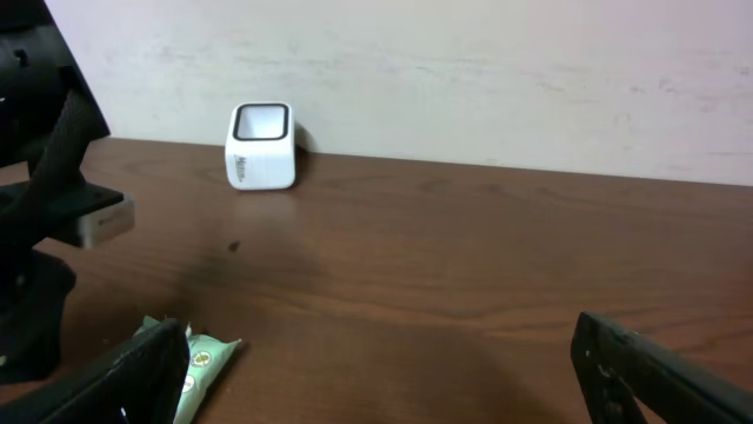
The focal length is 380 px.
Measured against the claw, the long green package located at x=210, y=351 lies left.
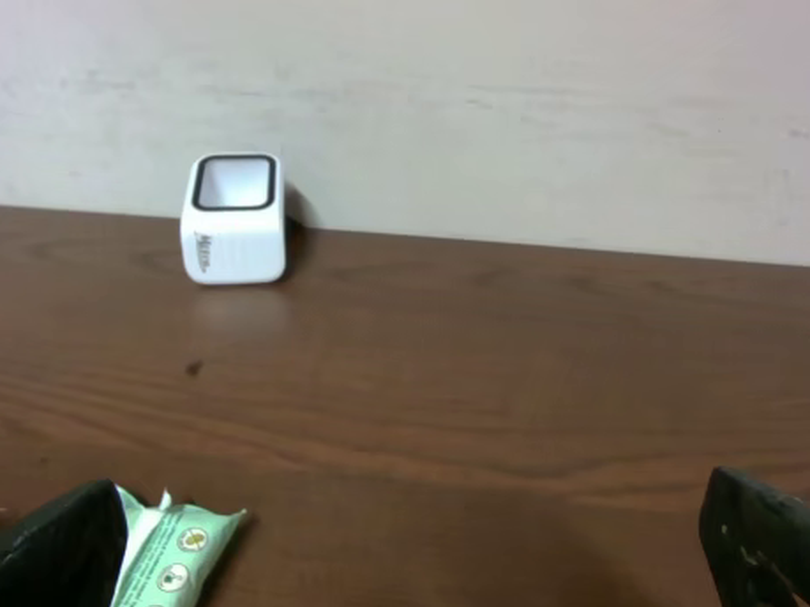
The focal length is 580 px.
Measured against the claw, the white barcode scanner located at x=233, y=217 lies left.
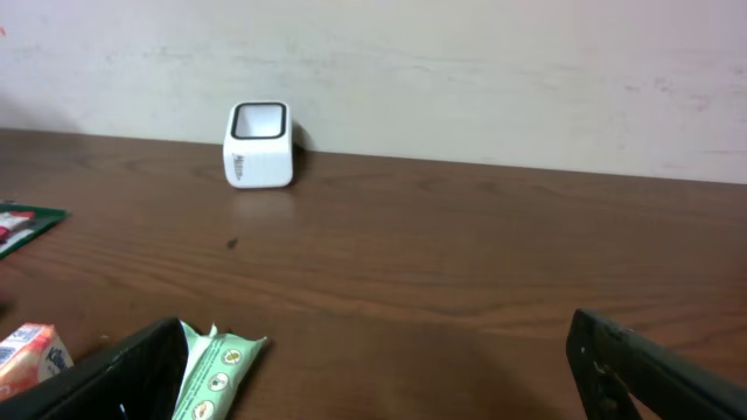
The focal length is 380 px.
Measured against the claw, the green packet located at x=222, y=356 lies left.
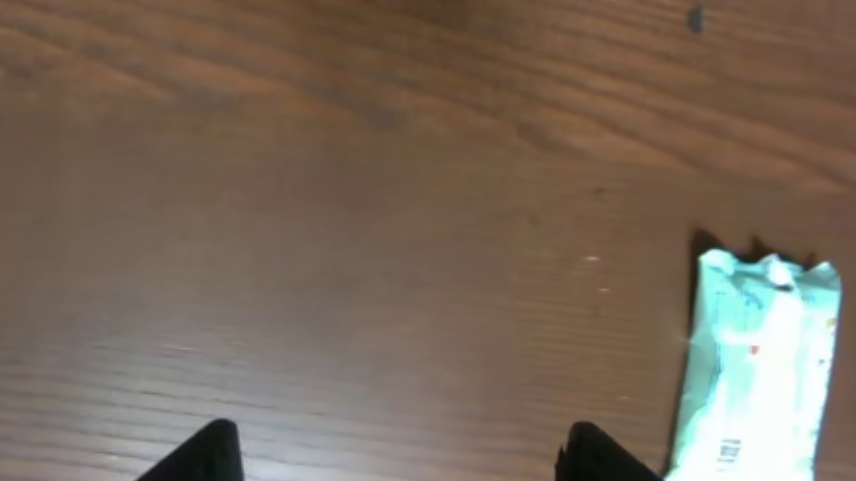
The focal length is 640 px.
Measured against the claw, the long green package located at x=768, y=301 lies right.
